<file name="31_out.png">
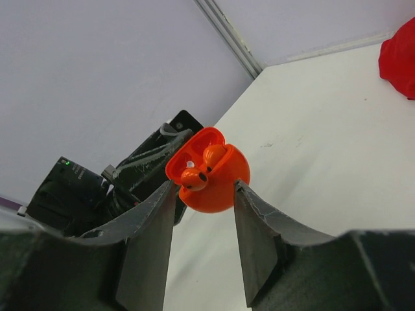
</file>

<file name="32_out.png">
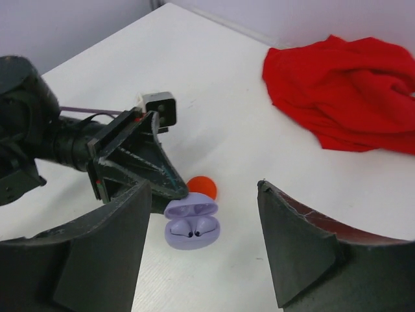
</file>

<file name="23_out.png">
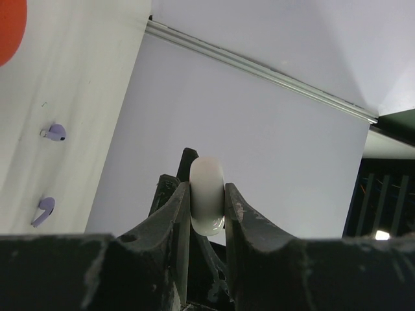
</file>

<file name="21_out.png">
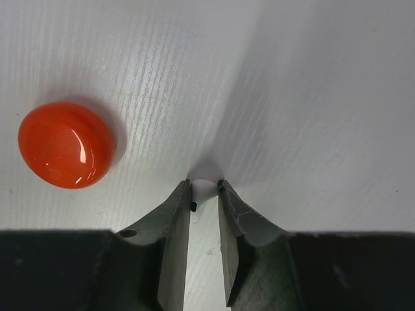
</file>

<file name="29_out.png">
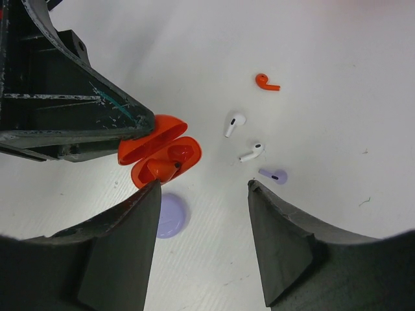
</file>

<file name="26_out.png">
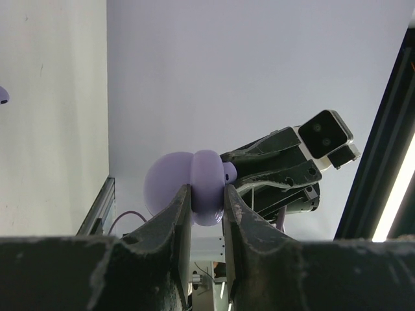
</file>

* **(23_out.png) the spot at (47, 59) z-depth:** 7.4 in
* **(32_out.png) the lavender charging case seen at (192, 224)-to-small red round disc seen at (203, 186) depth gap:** 6.2 in
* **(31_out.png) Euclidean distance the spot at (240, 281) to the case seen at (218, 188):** 8.7 in
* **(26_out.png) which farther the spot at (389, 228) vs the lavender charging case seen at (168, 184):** the spot at (389, 228)
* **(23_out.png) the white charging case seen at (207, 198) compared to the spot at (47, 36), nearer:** the white charging case seen at (207, 198)
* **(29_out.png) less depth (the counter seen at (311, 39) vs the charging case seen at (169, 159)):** the charging case
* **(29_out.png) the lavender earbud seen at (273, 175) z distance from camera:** 11.3 in
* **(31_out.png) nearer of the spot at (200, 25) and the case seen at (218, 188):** the case seen at (218, 188)
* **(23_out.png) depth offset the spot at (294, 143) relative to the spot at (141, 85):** 5.8 in
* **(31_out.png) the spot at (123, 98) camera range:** 25.7 in
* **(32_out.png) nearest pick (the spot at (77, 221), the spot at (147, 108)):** the spot at (77, 221)
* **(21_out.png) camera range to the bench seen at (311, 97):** 5.0 in
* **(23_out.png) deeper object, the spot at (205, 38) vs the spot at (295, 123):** the spot at (295, 123)
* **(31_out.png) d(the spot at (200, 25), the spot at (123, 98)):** 11.6 in
